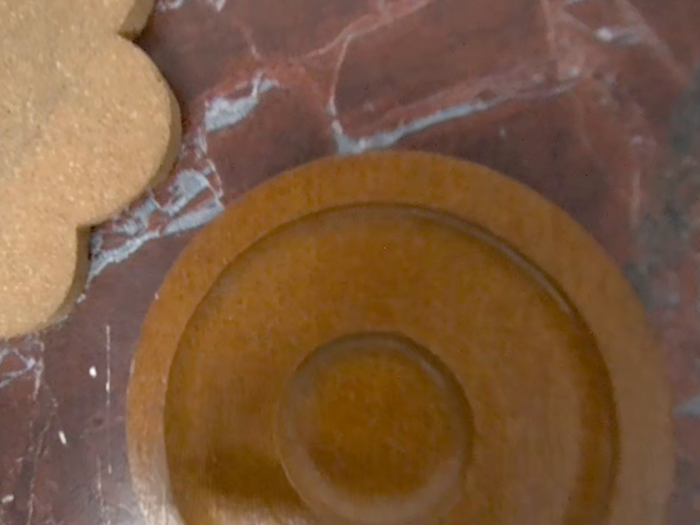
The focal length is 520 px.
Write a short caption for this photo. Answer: A round wooden disc and a tan scalloped-edge piece rest on a reddish-brown marbled surface.
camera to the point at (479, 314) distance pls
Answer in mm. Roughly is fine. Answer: 111 mm
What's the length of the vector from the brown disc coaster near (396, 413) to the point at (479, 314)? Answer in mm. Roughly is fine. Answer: 25 mm
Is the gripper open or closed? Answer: The gripper can't be seen in this photo, so there's no way to tell.
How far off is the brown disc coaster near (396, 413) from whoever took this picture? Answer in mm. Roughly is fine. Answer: 114 mm
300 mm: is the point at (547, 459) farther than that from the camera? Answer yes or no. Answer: no
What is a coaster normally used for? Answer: It is used to hold a cup or glass and protect the surface beneath it.
